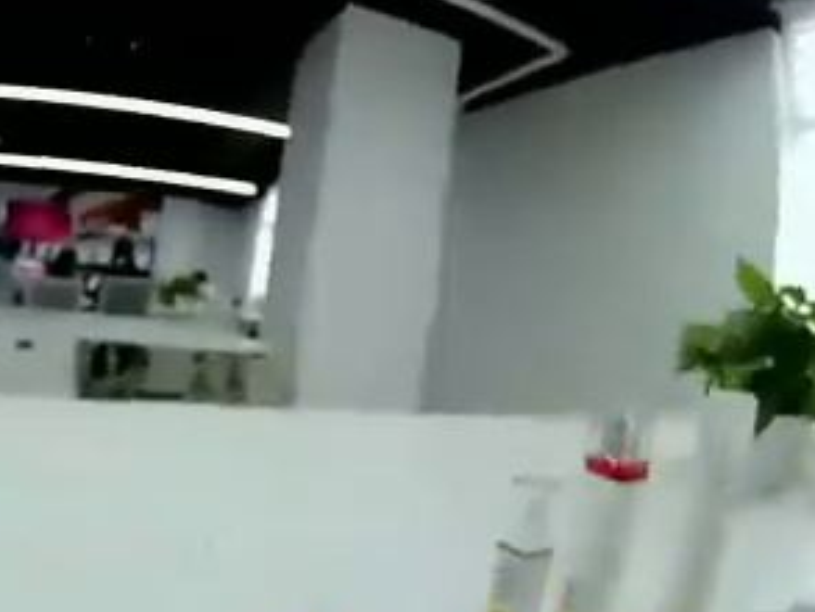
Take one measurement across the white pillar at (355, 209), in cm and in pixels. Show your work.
Actual size ≈ 86.3 cm
Endpoints: (279, 201), (443, 219)
Apparent size = sqrt((443 - 279)^2 + (219 - 201)^2) = 165 px
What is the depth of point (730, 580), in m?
0.451
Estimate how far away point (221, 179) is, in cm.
473.1
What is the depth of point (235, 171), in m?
4.779
